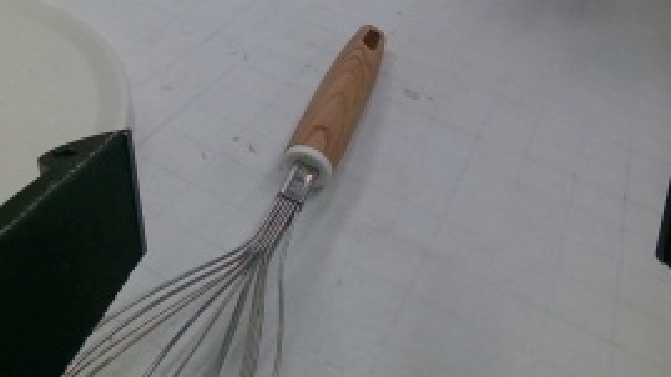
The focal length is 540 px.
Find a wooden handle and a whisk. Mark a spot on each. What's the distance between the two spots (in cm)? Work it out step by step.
Wooden handle: at (323, 133), depth ≈ 21.8 cm
Whisk: at (205, 308), depth ≈ 17.7 cm
Gap across the image ≈ 6.8 cm
Depth gap = 21.8 − 17.7 = 4.1 cm
Total distance = √(gap across the image² + depth gap²) = √(6.8² + 4.1²) = 7.9 cm
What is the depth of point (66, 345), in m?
0.071
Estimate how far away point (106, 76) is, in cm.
24.2
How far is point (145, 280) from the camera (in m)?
0.181
